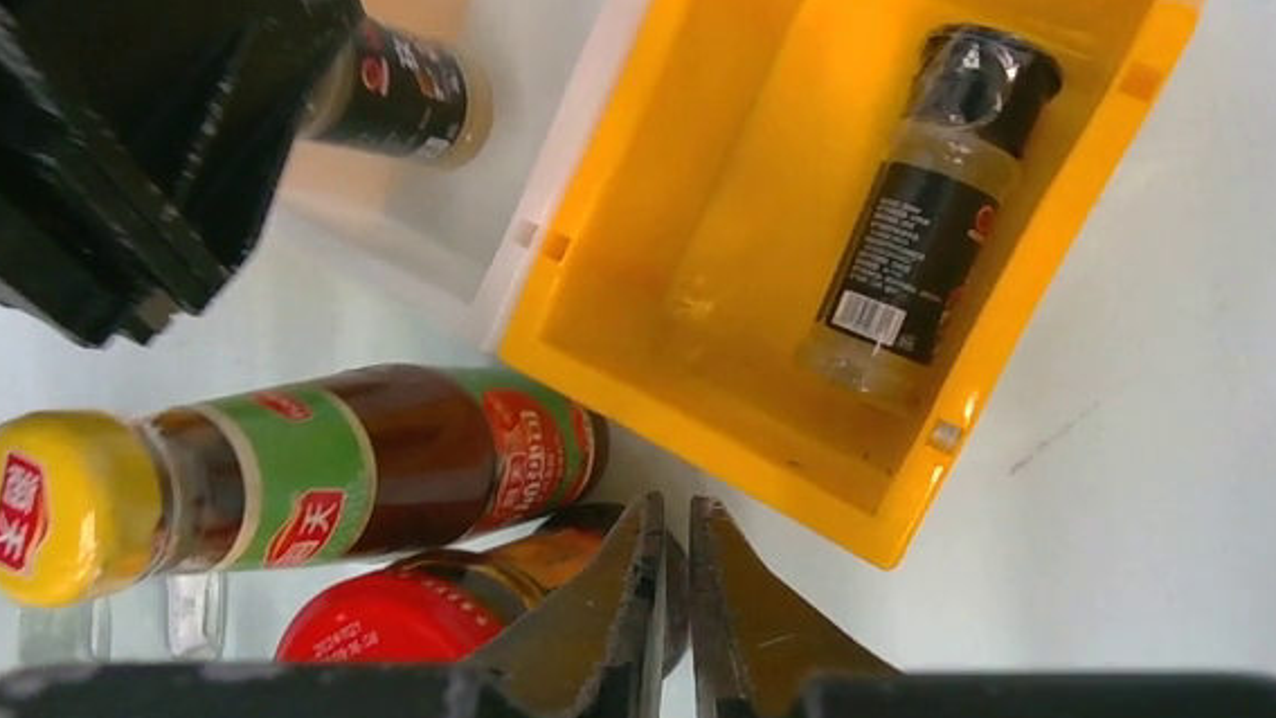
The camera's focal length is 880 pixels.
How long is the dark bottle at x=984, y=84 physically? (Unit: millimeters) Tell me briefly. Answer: In real life, the dark bottle at x=984, y=84 is about 103 mm long.
